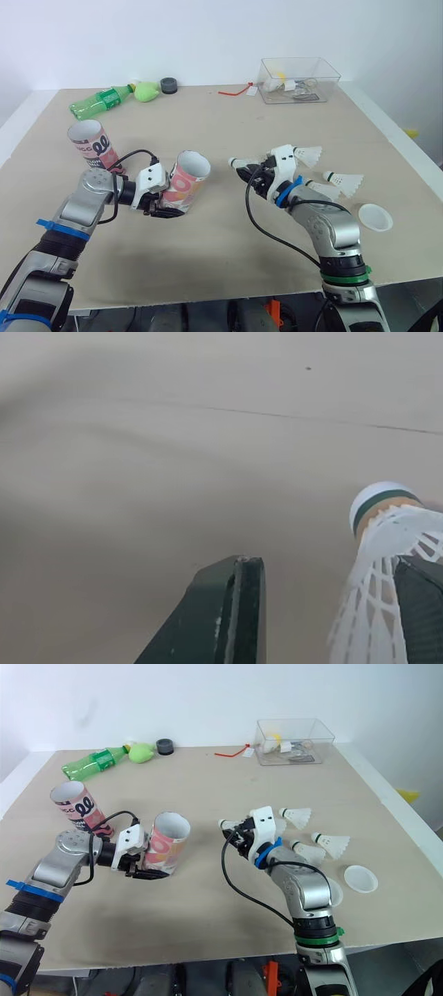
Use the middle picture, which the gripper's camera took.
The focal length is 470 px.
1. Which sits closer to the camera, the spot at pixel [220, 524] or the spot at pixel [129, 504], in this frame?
the spot at pixel [220, 524]
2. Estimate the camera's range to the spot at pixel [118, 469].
25.7 centimetres
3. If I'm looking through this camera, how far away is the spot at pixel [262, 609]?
7.8 centimetres
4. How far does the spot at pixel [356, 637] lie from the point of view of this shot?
13.1 centimetres
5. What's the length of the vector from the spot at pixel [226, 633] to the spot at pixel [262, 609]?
1.4 centimetres
